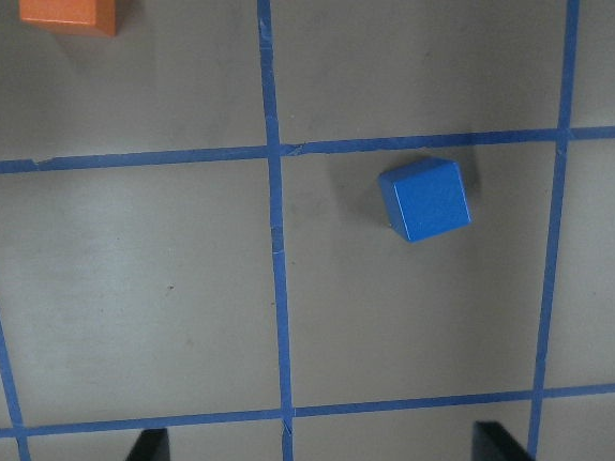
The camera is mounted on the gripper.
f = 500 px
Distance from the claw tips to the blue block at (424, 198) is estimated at 24 centimetres.
